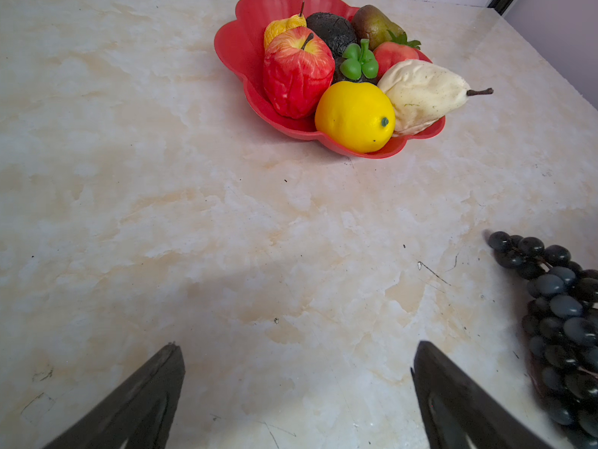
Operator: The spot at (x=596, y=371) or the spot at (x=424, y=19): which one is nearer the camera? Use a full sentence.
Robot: Of the two, the spot at (x=596, y=371) and the spot at (x=424, y=19), the one nearest the camera is the spot at (x=596, y=371).
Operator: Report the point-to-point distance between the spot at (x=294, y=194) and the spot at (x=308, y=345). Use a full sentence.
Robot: The spot at (x=294, y=194) and the spot at (x=308, y=345) sit about 4.8 inches from each other.
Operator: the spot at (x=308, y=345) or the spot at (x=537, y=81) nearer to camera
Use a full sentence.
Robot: Depth-wise, of the spot at (x=308, y=345) and the spot at (x=537, y=81), the nearer is the spot at (x=308, y=345).
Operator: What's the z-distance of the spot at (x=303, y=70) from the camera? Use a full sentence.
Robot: In this image, the depth of the spot at (x=303, y=70) is roughly 9.0 inches.
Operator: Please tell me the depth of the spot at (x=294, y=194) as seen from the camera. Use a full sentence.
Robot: Measured from the camera, the spot at (x=294, y=194) is 9.6 inches away.
